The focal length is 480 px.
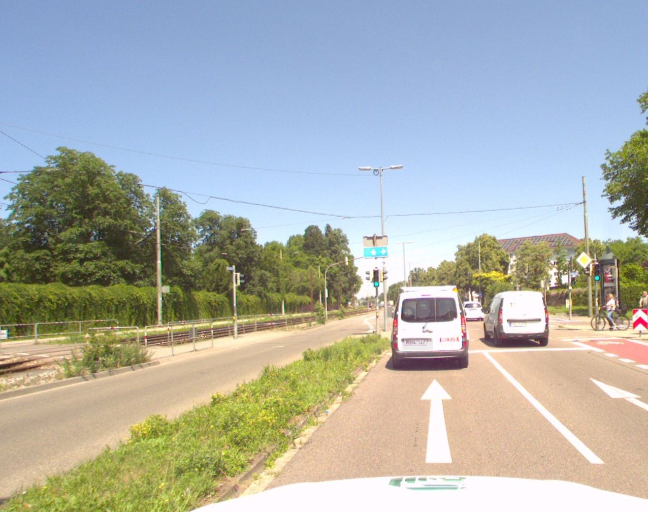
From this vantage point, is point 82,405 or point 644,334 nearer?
point 82,405

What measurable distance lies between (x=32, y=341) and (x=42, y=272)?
19.9 metres

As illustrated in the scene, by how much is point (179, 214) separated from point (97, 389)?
1385 inches

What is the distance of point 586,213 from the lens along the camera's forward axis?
33847mm

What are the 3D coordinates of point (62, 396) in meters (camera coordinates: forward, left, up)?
(9.86, 4.68, -2.62)

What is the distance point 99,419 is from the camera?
7.45 m

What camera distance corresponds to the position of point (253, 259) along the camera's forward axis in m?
69.5

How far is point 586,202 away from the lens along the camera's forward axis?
111 ft

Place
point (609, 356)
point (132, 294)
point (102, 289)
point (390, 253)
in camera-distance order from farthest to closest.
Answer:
point (132, 294)
point (102, 289)
point (390, 253)
point (609, 356)

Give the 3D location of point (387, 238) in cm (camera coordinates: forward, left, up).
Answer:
(2314, -326, 81)

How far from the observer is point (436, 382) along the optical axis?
8513 millimetres

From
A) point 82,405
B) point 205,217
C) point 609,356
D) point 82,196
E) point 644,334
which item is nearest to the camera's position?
point 82,405

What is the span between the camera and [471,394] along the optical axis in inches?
289

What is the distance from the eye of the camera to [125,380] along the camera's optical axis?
11672 mm

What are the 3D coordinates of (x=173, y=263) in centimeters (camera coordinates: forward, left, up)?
(4459, 1226, -78)

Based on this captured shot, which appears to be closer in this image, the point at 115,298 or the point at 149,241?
the point at 115,298

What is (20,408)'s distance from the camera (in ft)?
29.3

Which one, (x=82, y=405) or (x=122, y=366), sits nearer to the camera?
(x=82, y=405)

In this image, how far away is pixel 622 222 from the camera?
3732cm

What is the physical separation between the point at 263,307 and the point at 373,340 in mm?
54094

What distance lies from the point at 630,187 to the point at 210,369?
34.2 m

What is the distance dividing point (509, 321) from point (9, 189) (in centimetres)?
4788

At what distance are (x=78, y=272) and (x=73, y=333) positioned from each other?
1109 cm
